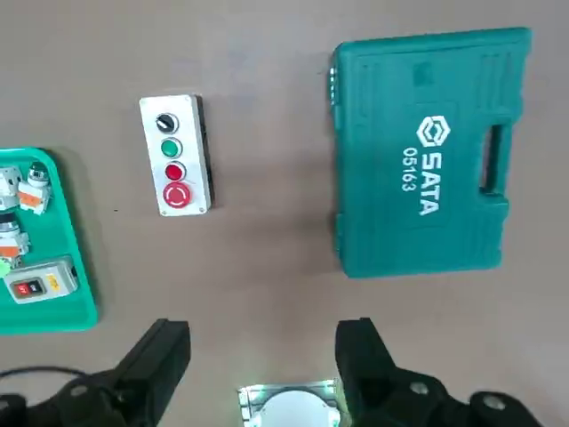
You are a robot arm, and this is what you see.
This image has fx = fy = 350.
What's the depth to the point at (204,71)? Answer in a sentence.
Looking through the camera, the point at (204,71) is about 51.1cm away.
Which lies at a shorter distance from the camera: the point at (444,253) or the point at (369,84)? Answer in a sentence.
Comparing the point at (444,253) and the point at (369,84), the smaller distance from the camera belongs to the point at (369,84).
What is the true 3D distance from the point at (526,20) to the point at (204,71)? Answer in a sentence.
Between the point at (526,20) and the point at (204,71), the distance is 47.2cm.
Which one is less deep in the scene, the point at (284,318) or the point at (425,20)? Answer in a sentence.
Measured from the camera, the closer of the point at (284,318) and the point at (425,20) is the point at (425,20).
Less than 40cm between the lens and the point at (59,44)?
No
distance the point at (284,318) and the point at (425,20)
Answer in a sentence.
The estimated distance from the point at (425,20) to the point at (284,318) is 54.2cm.
